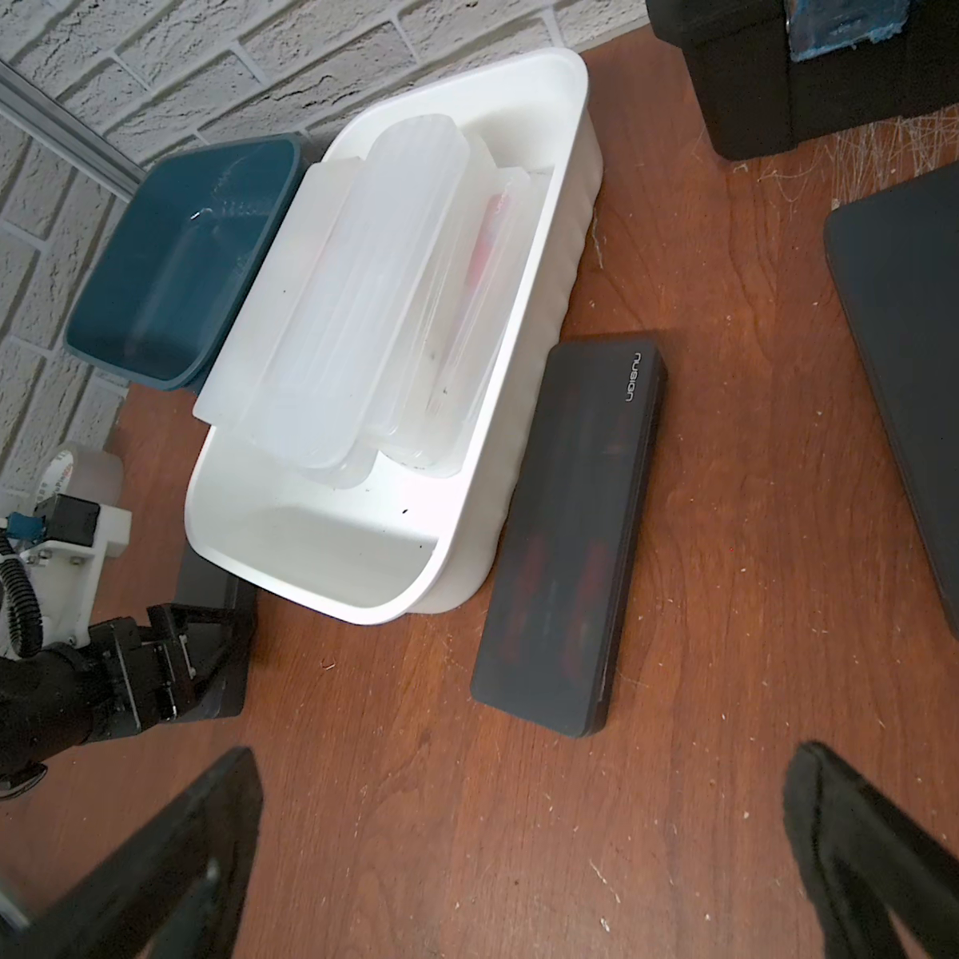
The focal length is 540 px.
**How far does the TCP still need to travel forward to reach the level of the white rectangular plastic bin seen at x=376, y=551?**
24.4 cm

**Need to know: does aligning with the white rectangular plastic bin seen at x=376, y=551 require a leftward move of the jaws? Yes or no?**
yes

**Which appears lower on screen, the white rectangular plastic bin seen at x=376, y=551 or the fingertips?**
the fingertips

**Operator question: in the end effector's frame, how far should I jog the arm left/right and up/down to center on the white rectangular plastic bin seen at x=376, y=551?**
left by 10.6 cm, down by 12.2 cm

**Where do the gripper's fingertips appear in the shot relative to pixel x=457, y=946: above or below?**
above

